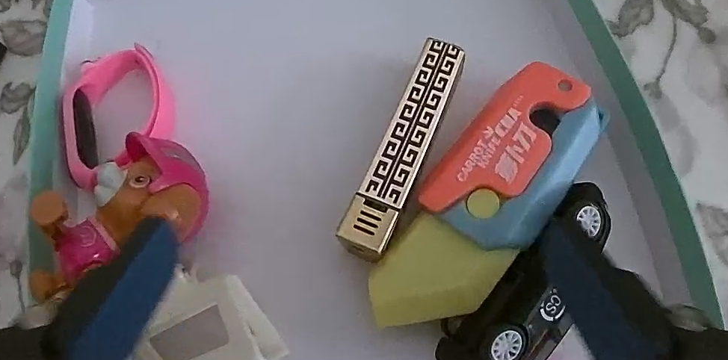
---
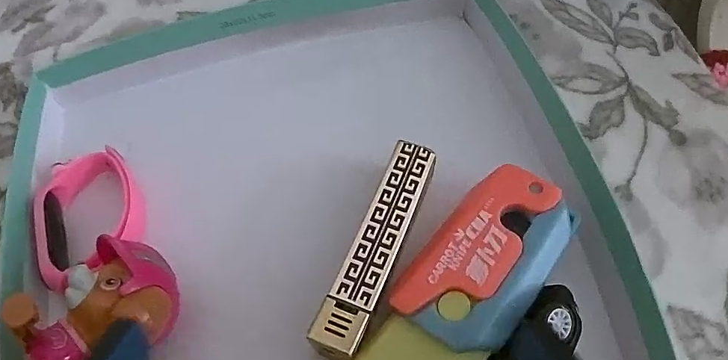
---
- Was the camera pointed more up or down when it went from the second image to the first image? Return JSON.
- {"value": "down"}
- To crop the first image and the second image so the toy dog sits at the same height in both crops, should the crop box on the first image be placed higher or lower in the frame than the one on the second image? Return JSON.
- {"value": "higher"}
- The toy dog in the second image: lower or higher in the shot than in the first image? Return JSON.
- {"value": "lower"}
